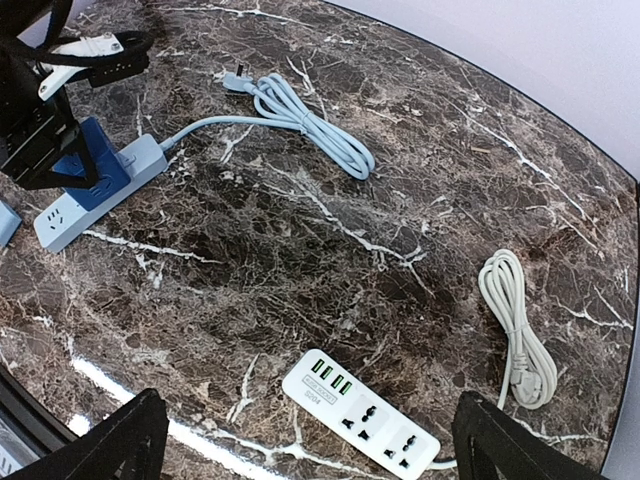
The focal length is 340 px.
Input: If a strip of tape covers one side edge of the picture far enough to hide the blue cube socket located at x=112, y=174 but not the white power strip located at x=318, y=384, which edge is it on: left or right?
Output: left
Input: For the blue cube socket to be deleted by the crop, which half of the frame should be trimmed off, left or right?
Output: left
